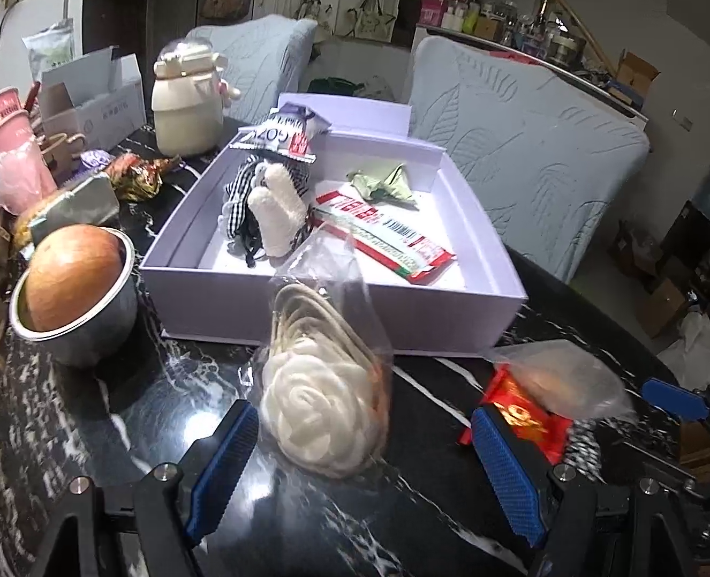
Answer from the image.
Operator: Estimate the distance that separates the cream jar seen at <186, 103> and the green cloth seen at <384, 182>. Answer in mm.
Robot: Around 262 millimetres.
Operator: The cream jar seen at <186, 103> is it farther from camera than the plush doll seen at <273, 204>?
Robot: Yes
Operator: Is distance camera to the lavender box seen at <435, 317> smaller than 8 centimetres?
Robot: No
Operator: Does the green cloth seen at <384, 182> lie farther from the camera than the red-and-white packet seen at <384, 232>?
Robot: Yes
